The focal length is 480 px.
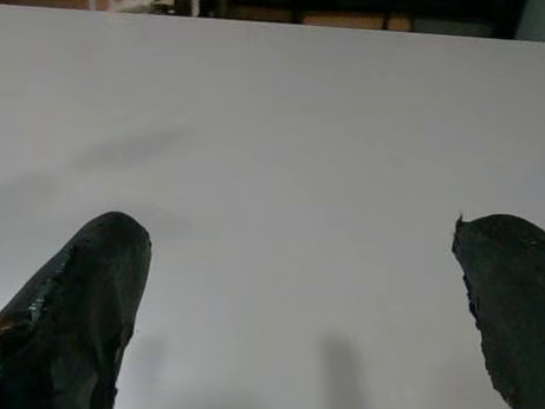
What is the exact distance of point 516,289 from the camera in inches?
3.11

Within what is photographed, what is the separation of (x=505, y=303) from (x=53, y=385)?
0.235ft

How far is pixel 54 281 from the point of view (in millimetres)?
70

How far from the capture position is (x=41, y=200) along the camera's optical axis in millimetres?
298

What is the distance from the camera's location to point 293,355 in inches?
8.28

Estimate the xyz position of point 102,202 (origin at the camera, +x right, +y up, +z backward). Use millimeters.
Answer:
(-106, 1, -300)

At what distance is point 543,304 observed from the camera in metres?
0.072

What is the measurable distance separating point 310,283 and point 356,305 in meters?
0.026

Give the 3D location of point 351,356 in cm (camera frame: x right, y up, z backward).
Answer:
(3.4, -6.6, -21.1)

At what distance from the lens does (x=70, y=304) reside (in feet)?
0.230

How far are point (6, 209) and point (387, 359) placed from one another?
0.764ft

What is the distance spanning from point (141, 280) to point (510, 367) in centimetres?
7.0

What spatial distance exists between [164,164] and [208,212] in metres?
0.067

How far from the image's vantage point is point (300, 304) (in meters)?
0.236

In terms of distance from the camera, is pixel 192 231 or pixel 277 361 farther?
pixel 192 231

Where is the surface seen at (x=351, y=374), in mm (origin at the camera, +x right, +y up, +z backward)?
(33, -71, -204)

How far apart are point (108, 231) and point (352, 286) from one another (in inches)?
7.06

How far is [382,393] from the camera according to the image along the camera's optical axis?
19.7cm

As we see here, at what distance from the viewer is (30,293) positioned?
0.227ft
